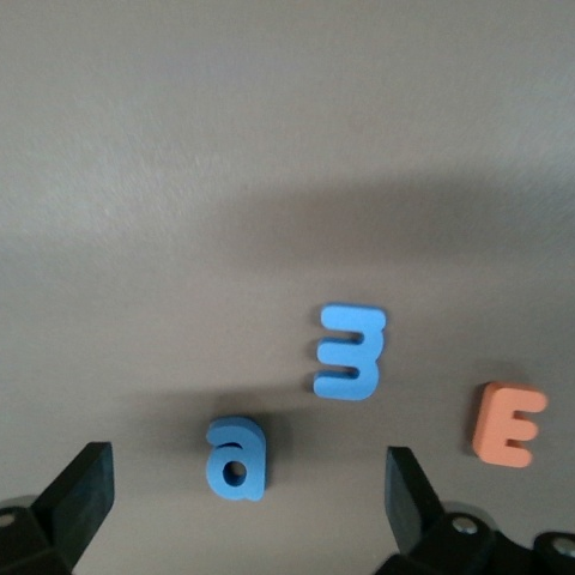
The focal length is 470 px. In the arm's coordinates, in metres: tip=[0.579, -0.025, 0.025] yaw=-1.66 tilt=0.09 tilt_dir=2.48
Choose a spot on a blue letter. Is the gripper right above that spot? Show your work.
Blue letter: pixel (236, 437)
Where the gripper would land: (255, 441)
Offset right in the picture ≈ -0.007 m
Offset up in the picture ≈ 0.001 m
Picture right, in the arm's axes = (cos(yaw), sin(yaw)) = (cos(-1.66), sin(-1.66)) = (-0.089, -0.996)
Picture up, in the arm's axes = (-sin(yaw), cos(yaw)) = (0.996, -0.089)
Move = offset right × picture right + offset up × picture up = -0.007 × (-0.089, -0.996) + 0.001 × (0.996, -0.089) = (0.002, 0.007) m
Target = tip + move = (0.579, -0.025) + (0.002, 0.007) = (0.581, -0.018) m
Distance to move = √(0.002² + 0.007²) = 0.007 m
Lined up (within 0.02 m)? 0.007 < 0.02, so yes
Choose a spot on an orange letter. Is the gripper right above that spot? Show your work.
Orange letter: pixel (503, 428)
Where the gripper would land: (255, 441)
Offset right in the picture ≈ 0.098 m
Offset up in the picture ≈ 0.004 m
Picture right, in the arm's axes = (cos(yaw), sin(yaw)) = (cos(-1.66), sin(-1.66)) = (-0.089, -0.996)
Picture up, in the arm's axes = (-sin(yaw), cos(yaw)) = (0.996, -0.089)
Move = offset right × picture right + offset up × picture up = 0.098 × (-0.089, -0.996) + 0.004 × (0.996, -0.089) = (-0.005, -0.098) m
Target = tip + move = (0.579, -0.025) + (-0.005, -0.098) = (0.574, -0.123) m
Distance to move = √((-0.005)² + (-0.098)²) = 0.098 m
Lined up (within 0.02 m)? 0.098 ≥ 0.02, so no
